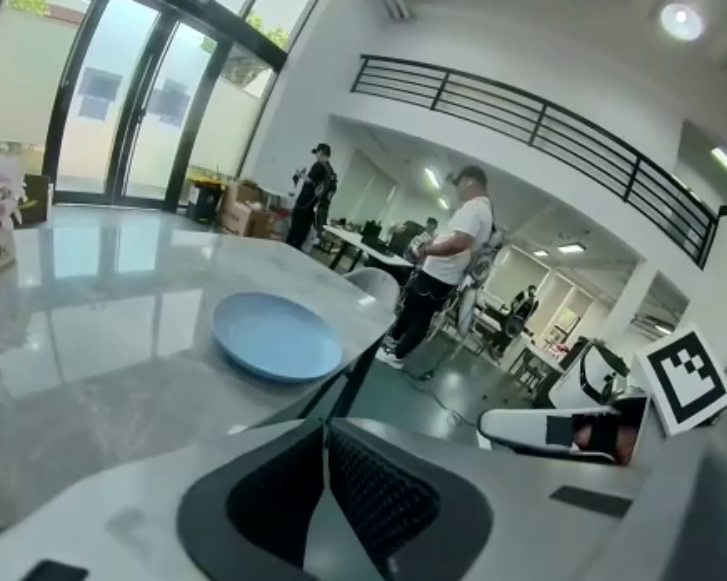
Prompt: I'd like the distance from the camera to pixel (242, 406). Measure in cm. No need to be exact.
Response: 29 cm

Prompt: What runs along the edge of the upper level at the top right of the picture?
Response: A black metal railing

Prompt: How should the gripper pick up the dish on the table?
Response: Grip it by the rim and keep it level

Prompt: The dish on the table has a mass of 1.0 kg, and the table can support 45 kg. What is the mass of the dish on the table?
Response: The dish has a mass of 1.0 kg.

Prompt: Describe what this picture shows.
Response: A gripper is beside a shiny grey table with a round blue dish on it, in a bright room with glass doors, an upper balcony and several people in the background.

